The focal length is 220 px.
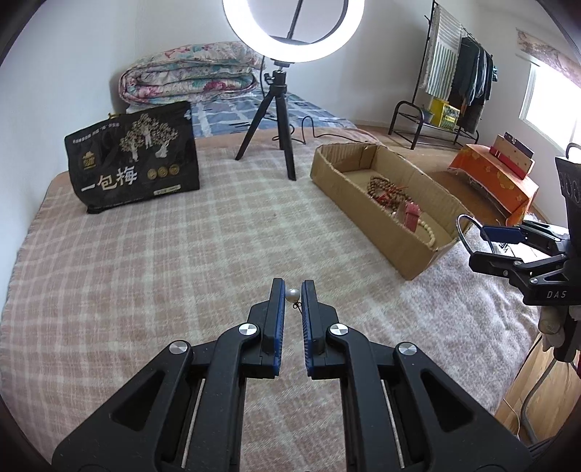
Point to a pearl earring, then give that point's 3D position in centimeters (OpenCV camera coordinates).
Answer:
(292, 295), at (0.1, 3.6, 11.7)

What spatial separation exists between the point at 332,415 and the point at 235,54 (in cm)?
123.8

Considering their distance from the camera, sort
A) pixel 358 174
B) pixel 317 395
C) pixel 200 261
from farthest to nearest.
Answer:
pixel 358 174 > pixel 200 261 > pixel 317 395

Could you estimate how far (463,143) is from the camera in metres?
2.354

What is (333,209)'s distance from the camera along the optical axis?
1.142 ft

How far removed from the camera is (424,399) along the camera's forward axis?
1.59 inches

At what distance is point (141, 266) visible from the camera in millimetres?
230

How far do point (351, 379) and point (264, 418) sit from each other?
150mm

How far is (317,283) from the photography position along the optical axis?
0.247 meters

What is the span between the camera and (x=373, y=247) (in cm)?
29.5

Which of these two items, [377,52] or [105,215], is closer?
[105,215]

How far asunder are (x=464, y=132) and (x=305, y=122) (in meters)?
2.616

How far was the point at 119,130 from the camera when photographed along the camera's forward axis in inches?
9.51

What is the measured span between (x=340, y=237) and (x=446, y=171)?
5.689 ft

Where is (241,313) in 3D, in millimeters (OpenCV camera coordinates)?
(-50, 85, 210)

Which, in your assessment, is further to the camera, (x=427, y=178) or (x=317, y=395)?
(x=427, y=178)

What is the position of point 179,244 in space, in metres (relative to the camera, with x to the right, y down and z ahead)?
(-0.144, 0.020, 0.265)

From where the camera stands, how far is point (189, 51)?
0.720 metres
